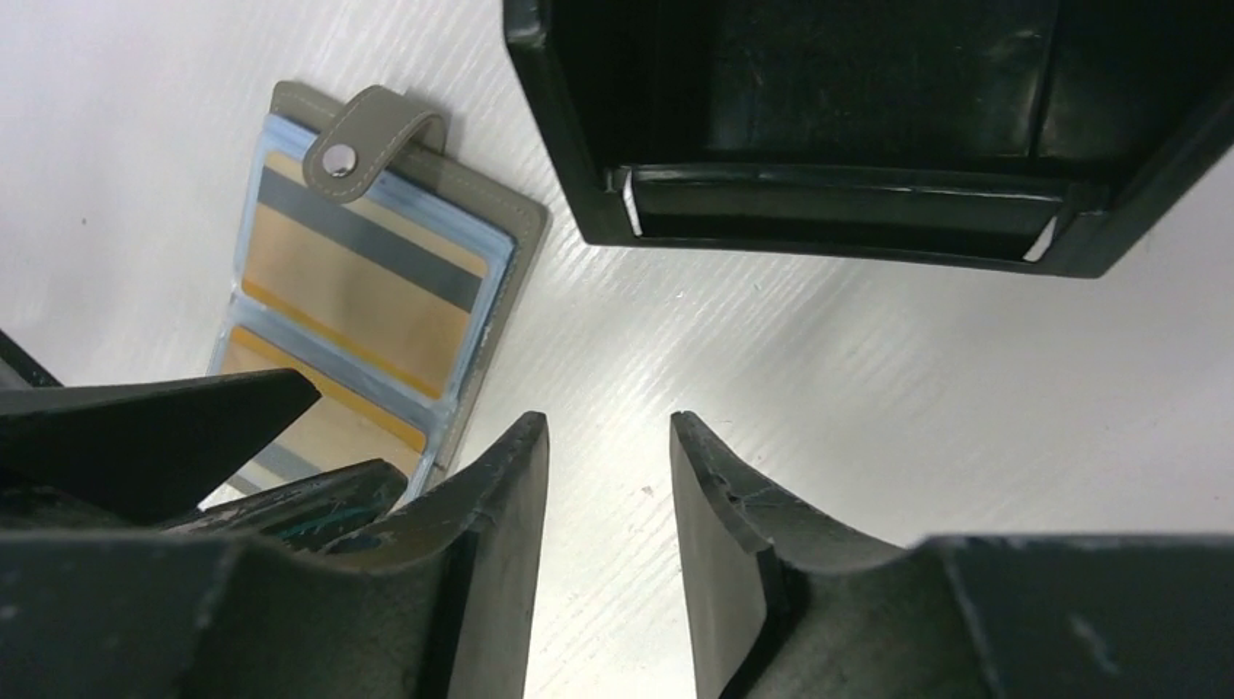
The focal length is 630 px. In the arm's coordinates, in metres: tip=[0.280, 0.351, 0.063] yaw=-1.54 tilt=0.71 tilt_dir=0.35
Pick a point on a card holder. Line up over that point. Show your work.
Card holder: pixel (387, 248)
Where the gripper would land: (652, 370)
Gap right in the picture ≈ -0.089 m
Gap up in the picture ≈ 0.038 m
Picture right, in the arm's axes = (cos(yaw), sin(yaw)) = (cos(-1.54), sin(-1.54)) = (0.031, -1.000)
Picture up, in the arm's axes = (-sin(yaw), cos(yaw)) = (1.000, 0.031)
Move = gap right × picture right + gap up × picture up = -0.089 × (0.031, -1.000) + 0.038 × (1.000, 0.031) = (0.035, 0.090) m
New position = tip + move = (0.280, 0.351) + (0.035, 0.090) = (0.315, 0.441) m
Distance to move = √(0.035² + 0.090²) = 0.097 m
Lined up to begin with (within 0.02 m)? 0.097 ≥ 0.02, so no
